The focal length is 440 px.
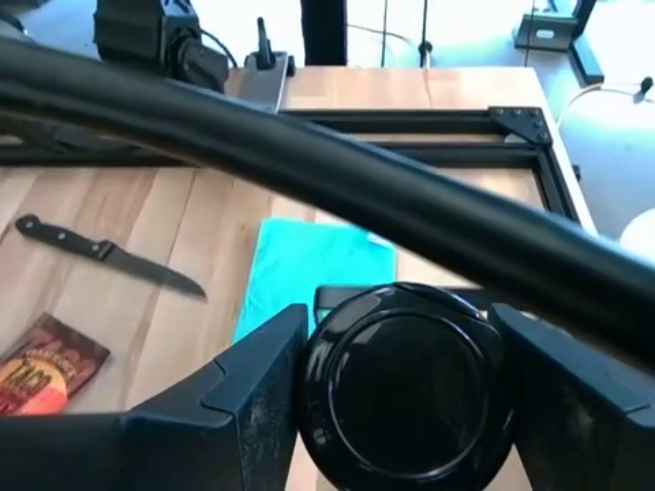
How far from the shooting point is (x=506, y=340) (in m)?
0.09

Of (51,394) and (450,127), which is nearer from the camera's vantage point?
(51,394)

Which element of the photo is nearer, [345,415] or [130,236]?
[345,415]

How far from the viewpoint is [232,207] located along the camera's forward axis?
0.45 m

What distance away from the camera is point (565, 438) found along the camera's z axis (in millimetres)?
69

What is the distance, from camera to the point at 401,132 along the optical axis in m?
0.49

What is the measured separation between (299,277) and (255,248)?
0.06 m

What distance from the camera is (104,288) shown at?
403 millimetres

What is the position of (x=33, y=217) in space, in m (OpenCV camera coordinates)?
(-0.286, -0.027, 0.448)

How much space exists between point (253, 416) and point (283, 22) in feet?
2.33

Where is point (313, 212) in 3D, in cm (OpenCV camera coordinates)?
(-1.3, -3.3, 44.1)

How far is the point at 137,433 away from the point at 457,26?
94.50 inches

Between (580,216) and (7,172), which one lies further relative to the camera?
(7,172)

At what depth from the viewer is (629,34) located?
2.06 metres

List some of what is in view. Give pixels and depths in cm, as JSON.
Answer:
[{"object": "black-lidded jar", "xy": [407, 385], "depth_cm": 8.4}]

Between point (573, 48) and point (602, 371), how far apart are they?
7.639 ft

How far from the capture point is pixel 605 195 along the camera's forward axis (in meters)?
1.49

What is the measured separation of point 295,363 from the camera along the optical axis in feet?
0.29
